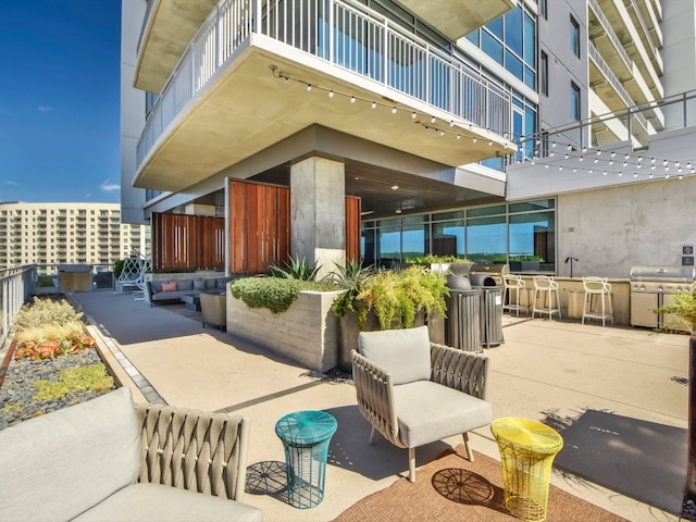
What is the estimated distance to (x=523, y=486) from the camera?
2064 millimetres

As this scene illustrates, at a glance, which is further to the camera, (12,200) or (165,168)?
(12,200)

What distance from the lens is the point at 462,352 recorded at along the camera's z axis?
300 cm

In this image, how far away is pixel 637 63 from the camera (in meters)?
23.1

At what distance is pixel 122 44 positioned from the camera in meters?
17.1

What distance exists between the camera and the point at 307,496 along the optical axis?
2250 mm

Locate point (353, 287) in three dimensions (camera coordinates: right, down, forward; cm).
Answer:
(8, 37, 480)

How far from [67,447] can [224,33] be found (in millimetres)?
5817

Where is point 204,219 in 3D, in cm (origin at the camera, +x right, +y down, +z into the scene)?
(-542, -159, 1317)

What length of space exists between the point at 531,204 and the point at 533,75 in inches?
203

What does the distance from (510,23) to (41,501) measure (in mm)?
15173

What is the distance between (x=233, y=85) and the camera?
16.2 ft

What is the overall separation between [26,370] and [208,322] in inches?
137

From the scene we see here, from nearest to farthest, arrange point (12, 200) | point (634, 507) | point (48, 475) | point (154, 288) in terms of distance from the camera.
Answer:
point (48, 475) → point (634, 507) → point (154, 288) → point (12, 200)

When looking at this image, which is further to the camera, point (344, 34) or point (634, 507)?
point (344, 34)

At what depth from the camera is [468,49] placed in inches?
392

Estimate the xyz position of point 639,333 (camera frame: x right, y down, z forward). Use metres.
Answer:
(6.10, 1.51, 7.26)

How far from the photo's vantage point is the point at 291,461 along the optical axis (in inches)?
88.0

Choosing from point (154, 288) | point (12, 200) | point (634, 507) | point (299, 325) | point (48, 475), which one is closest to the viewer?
point (48, 475)

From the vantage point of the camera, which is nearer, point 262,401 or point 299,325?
point 262,401

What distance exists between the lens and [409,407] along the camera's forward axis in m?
2.65

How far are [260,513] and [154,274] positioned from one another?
41.7ft

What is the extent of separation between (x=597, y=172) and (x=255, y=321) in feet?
32.4
